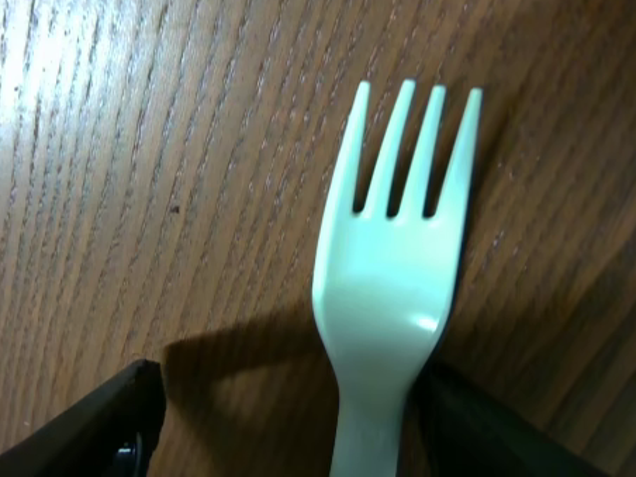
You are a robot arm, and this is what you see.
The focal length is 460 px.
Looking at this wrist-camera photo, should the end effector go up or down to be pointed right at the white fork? Up.
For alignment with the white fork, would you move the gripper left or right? Right.
